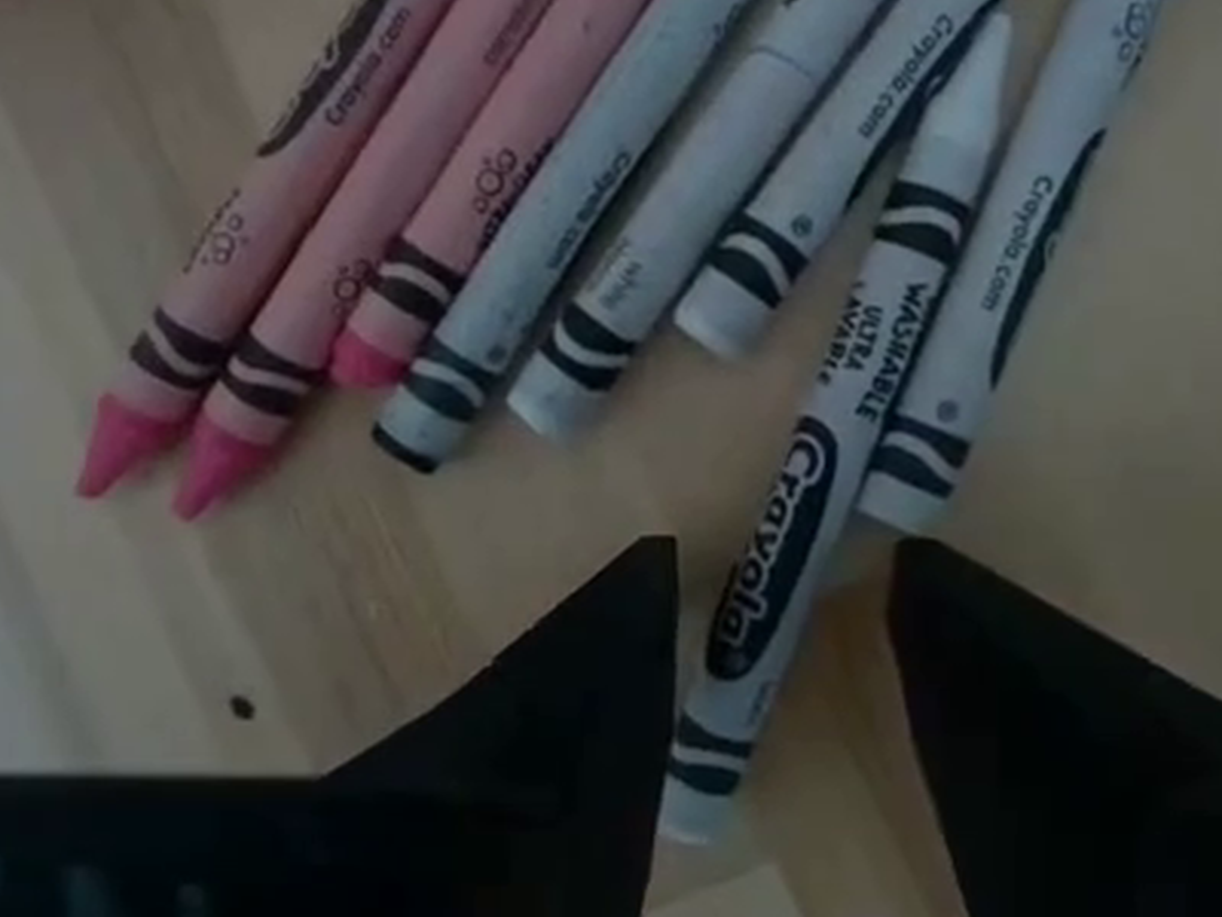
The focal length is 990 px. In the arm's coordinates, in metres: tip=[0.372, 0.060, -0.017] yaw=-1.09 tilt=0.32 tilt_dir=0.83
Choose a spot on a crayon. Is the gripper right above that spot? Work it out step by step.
Crayon: pixel (780, 576)
Going straight down, the gripper lands at: (800, 587)
Error right in the image ≈ -0.001 m
Error up in the image ≈ 0.005 m
Image right, in the arm's axes = (cos(yaw), sin(yaw)) = (cos(-1.09), sin(-1.09)) = (0.462, -0.887)
Image up, in the arm's axes = (-sin(yaw), cos(yaw)) = (0.887, 0.462)
Move = error right · image right + error up · image up = -0.001 · (0.462, -0.887) + 0.005 · (0.887, 0.462) = (0.004, 0.003) m
New position = tip + move = (0.372, 0.060) + (0.004, 0.003) = (0.376, 0.063) m
Distance to move = √(0.004² + 0.003²) = 0.005 m
Lined up (within 0.02 m)? 0.005 < 0.02, so yes
